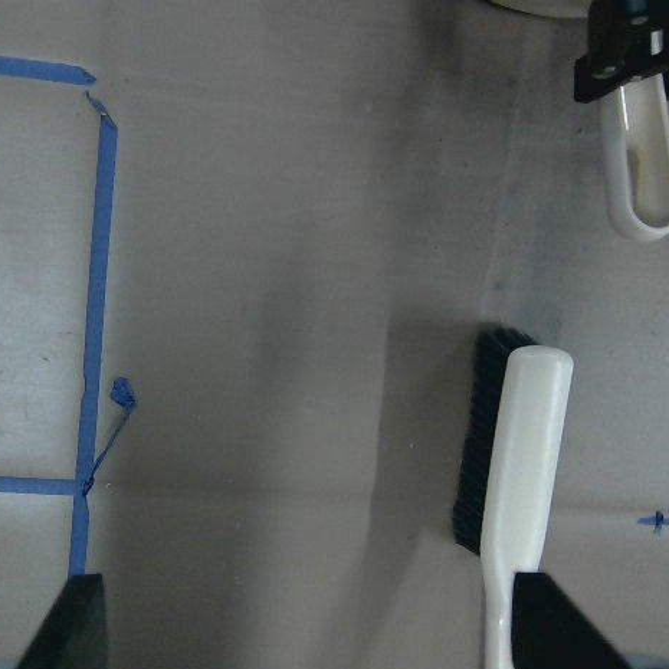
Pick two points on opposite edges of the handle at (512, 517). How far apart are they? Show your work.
Physical span ≈ 3.8 cm
Endpoints: (484, 513), (546, 523)
Apparent span = sqrt((546 - 484)^2 + (523 - 513)^2) = 63 px
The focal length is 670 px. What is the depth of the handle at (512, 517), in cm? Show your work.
Distance = focal length * physical span / apparent span = 670 * 3.8 / 63 = 40.4 cm
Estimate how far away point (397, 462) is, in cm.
42.9
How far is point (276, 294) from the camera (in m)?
0.402
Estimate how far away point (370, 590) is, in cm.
44.1
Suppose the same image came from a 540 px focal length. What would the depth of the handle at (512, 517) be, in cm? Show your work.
Distance = focal length * physical span / apparent span = 540 * 3.8 / 63 = 32.6 cm
